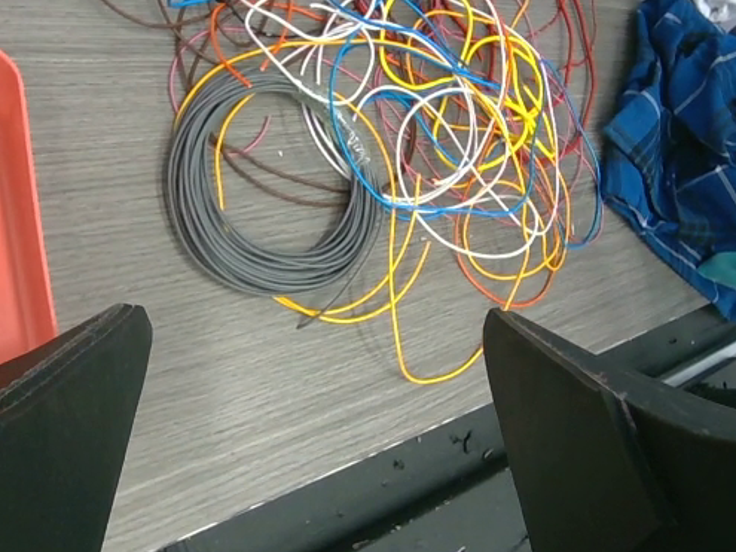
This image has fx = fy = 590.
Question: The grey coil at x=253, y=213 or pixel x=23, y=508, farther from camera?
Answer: grey coil at x=253, y=213

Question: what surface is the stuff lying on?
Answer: It's on a grey surface with a wood-grain look.

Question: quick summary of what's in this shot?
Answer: A bundled grey wire coil and a tangle of coloured wires lie between two dark gripper fingers, with blue plaid cloth on the right and part of an orange-red plastic object on the left.

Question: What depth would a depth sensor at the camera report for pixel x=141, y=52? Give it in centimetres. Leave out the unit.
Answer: 27.4

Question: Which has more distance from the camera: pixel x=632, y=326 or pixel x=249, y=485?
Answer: pixel x=632, y=326

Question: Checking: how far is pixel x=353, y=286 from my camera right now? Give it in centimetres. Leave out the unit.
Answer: 32.9

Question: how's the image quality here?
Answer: evenly lit, slightly soft

